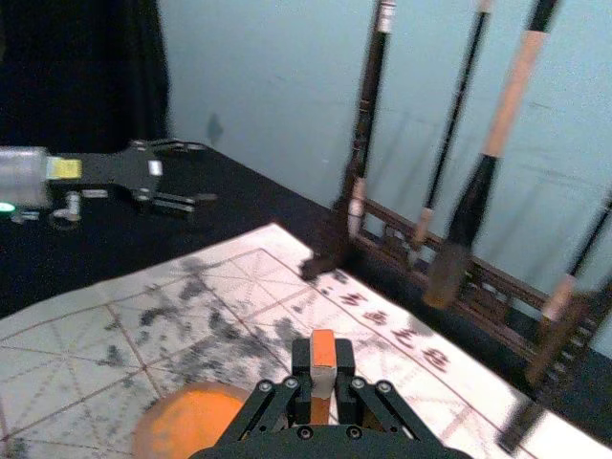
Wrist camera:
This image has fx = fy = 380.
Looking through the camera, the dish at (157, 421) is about 10.6 inches away.
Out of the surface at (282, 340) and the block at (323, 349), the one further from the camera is the surface at (282, 340).
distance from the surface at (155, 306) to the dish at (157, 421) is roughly 5.6 inches
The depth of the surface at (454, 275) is 12.2 inches.
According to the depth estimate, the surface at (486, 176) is 10.9 inches from the camera.
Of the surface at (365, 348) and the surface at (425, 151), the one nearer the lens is the surface at (365, 348).
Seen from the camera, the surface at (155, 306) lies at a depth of 15.3 inches.
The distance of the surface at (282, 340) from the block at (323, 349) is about 9.0 inches.
